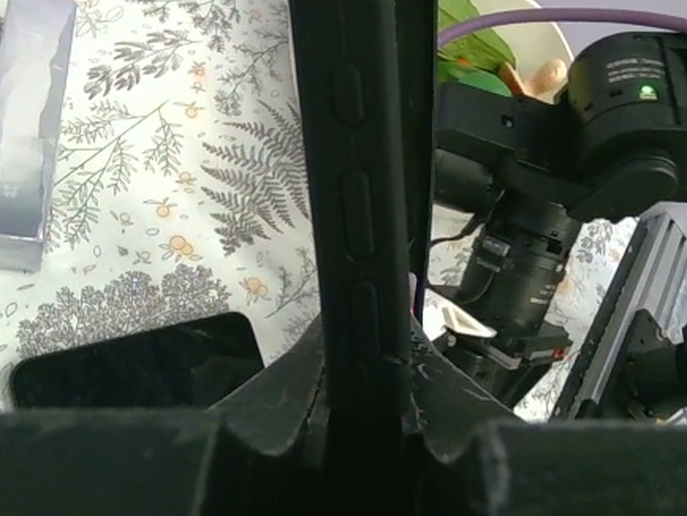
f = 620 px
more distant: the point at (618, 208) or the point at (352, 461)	The point at (618, 208).
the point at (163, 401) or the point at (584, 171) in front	The point at (584, 171).
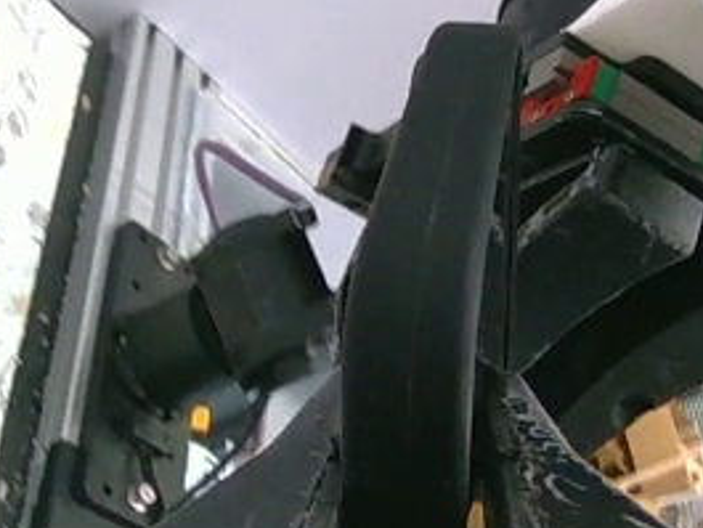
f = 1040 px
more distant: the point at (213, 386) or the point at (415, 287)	The point at (213, 386).
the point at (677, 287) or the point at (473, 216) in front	The point at (473, 216).
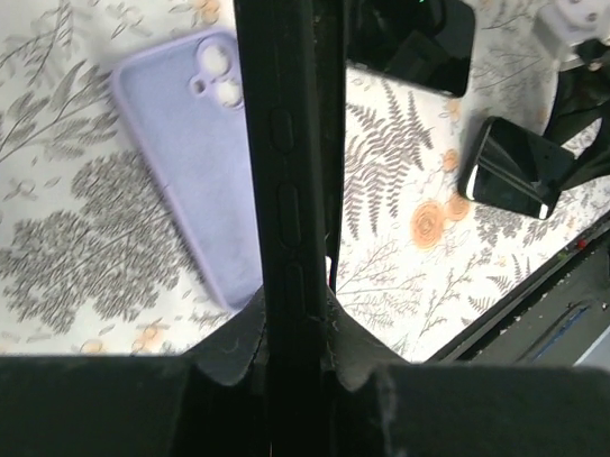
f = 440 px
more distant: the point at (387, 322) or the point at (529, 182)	The point at (529, 182).
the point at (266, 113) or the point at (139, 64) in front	The point at (266, 113).
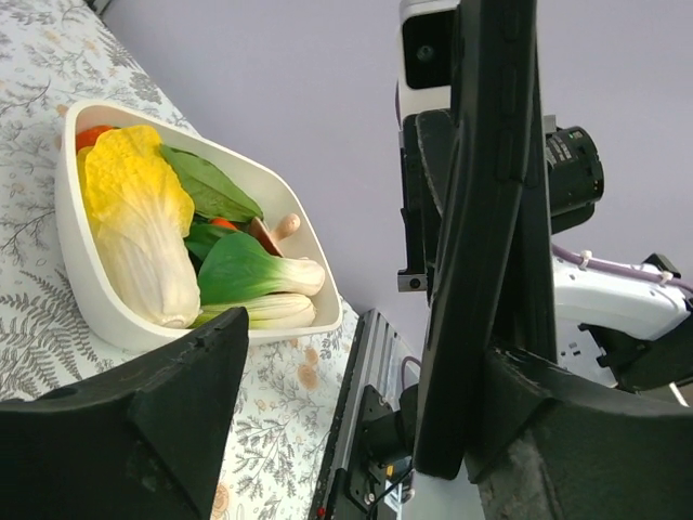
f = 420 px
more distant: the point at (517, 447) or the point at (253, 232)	The point at (253, 232).
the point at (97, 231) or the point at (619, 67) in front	The point at (97, 231).
